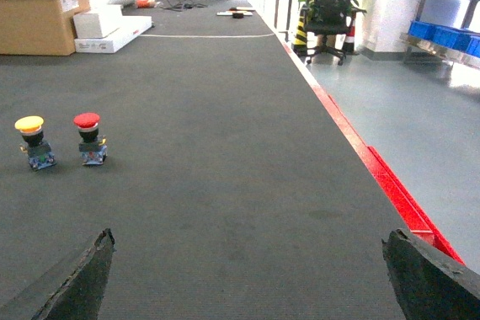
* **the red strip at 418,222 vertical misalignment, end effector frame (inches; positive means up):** -8.6
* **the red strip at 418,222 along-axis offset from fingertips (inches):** 10.6
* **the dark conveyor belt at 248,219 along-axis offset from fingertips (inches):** 10.5
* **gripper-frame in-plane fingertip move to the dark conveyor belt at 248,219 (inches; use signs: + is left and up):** (-1.1, -8.4)
